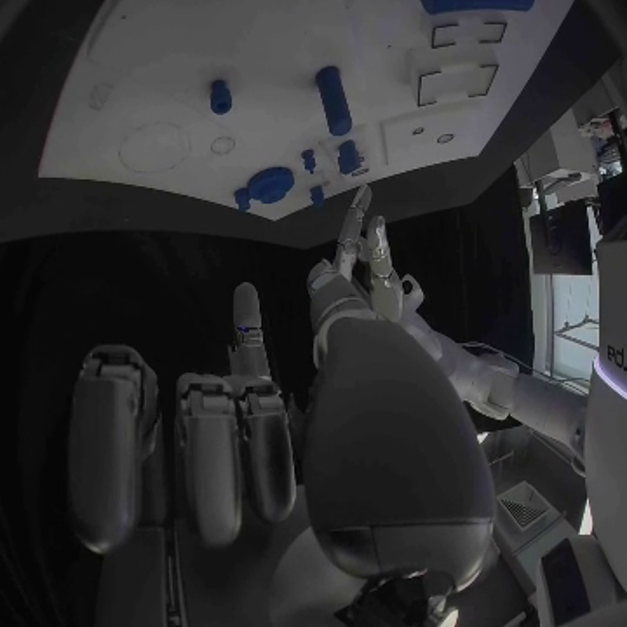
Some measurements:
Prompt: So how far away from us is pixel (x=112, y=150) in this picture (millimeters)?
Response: 129 millimeters.

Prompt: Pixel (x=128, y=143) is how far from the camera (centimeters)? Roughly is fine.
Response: 13 centimeters.

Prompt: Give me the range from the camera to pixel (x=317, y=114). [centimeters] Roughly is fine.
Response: 19 centimeters.

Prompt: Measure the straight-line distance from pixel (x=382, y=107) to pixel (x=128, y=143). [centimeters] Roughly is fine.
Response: 23 centimeters.

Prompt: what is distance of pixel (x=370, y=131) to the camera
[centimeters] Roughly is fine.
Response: 24 centimeters.

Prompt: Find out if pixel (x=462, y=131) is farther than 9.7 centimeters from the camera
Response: Yes.

